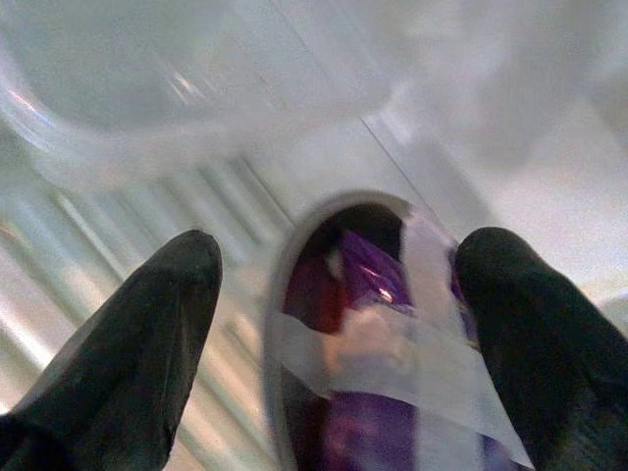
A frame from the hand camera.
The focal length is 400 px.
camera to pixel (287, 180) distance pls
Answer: 0.338 m
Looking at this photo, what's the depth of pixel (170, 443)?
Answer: 0.074 m
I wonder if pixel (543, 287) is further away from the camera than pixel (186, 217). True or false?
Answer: false
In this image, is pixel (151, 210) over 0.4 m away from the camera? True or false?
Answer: false
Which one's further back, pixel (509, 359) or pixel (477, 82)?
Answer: pixel (477, 82)
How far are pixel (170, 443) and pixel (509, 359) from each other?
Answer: 0.067 m
